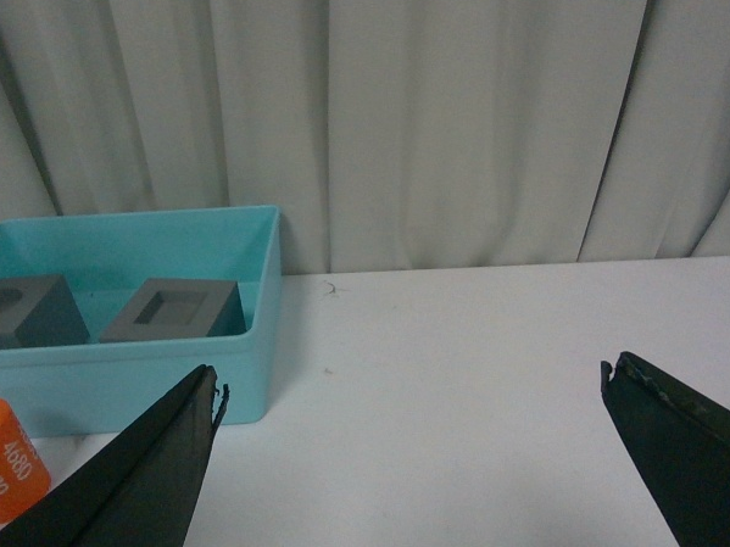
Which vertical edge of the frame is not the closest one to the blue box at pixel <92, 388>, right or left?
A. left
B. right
B

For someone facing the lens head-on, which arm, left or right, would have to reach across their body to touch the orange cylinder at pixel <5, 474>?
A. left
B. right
A

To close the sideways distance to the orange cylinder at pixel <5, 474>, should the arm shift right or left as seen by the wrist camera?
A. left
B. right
A

